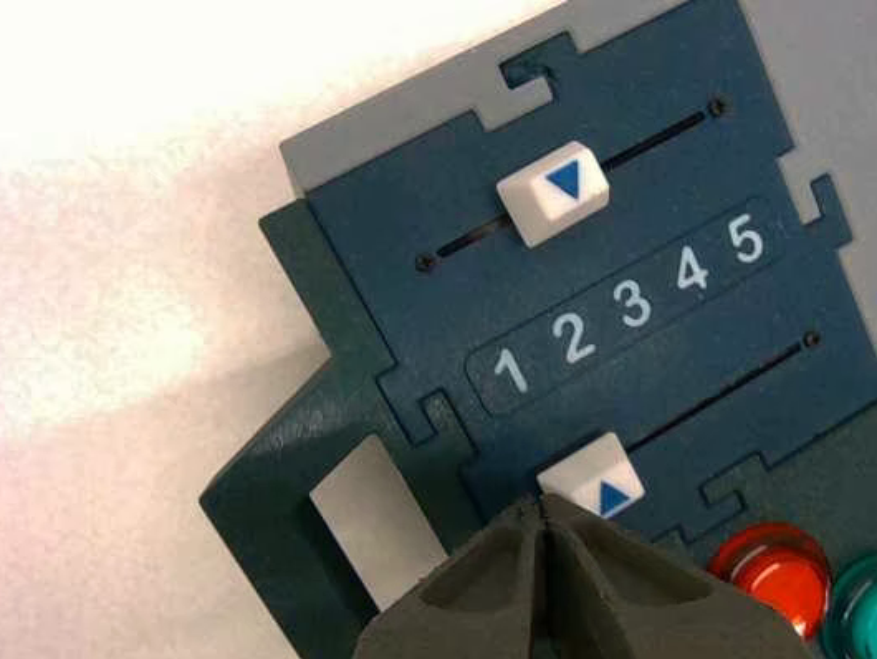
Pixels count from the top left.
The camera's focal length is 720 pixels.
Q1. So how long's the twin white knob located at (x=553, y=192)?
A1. Approximately 1.9 centimetres.

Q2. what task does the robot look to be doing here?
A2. Probably moving the lower slider

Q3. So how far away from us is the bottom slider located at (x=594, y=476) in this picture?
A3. Approximately 15.1 centimetres.

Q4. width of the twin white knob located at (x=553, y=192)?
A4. That'd be about 1.3 centimetres.

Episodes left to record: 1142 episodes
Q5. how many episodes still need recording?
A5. 1142 episodes

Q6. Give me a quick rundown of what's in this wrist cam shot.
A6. A dark blue panel with two white slider knobs, each marked with a blue triangle, sits at an angle with a printed 1 to 5 scale between the slots. A red and a green button are partly visible at the lower right, and there's a dark green frame with a cutout on the left. Dark gripper fingers come in from the bottom, and the surface on the left is pale and overexposed.

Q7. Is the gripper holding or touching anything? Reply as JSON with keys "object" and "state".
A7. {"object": "lower white slider knob", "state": "fingertips at its edge, contact unclear"}

